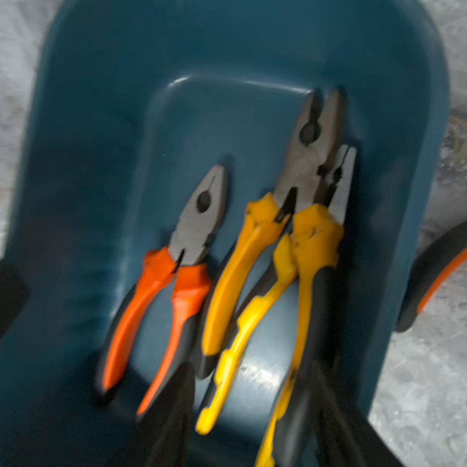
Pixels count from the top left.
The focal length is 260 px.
Input: When the gripper slides sideways to push the amber-handled pliers @ x=177, y=260, which side of the gripper trails, right or left, from the camera's view?
Output: Right
Input: Seen from the reverse side of a transparent slide of this photo, which side of the amber-handled pliers @ x=177, y=260 is the yellow-handled pliers @ x=304, y=257 on: right or left?
Output: Left
